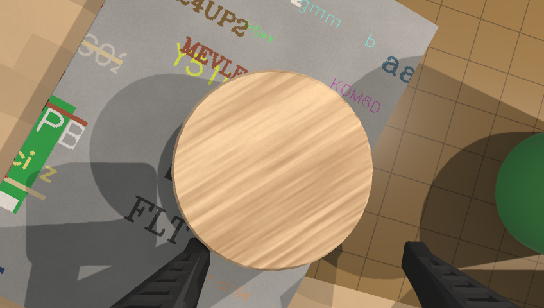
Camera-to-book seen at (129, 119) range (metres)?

0.130

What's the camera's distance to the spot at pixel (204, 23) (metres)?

0.132

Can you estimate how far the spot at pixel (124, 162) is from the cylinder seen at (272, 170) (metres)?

0.070

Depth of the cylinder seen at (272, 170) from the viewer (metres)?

0.095

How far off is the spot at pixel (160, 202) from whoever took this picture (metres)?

0.131

